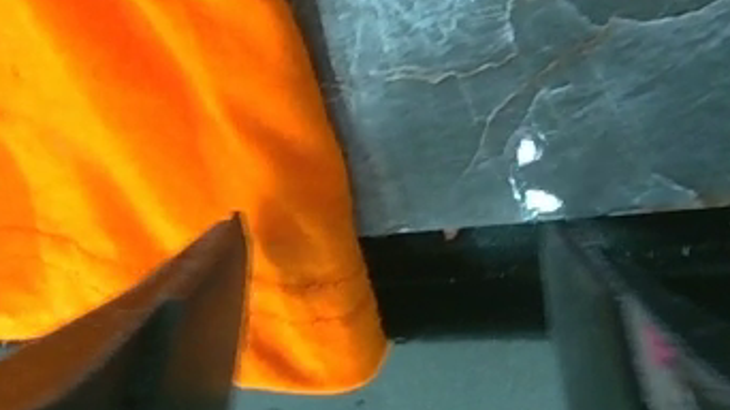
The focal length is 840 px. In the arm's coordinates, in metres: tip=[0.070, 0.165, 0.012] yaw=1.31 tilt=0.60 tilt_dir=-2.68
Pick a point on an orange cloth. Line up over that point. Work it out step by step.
Orange cloth: at (20, 67)
Spot straight below the gripper: (405, 230)
Offset right in the picture ≈ -0.078 m
Offset up in the picture ≈ 0.023 m
Picture right, in the arm's axes = (cos(yaw), sin(yaw)) = (cos(1.31), sin(1.31)) = (0.258, 0.966)
Picture up, in the arm's axes = (-sin(yaw), cos(yaw)) = (-0.966, 0.258)
Move = offset right × picture right + offset up × picture up = -0.078 × (0.258, 0.966) + 0.023 × (-0.966, 0.258) = (-0.042, -0.069) m
Target = tip + move = (0.070, 0.165) + (-0.042, -0.069) = (0.028, 0.096) m
Length of the move = √((-0.042)² + (-0.069)²) = 0.081 m
Already lined up (within 0.02 m)? 0.081 ≥ 0.02, so no
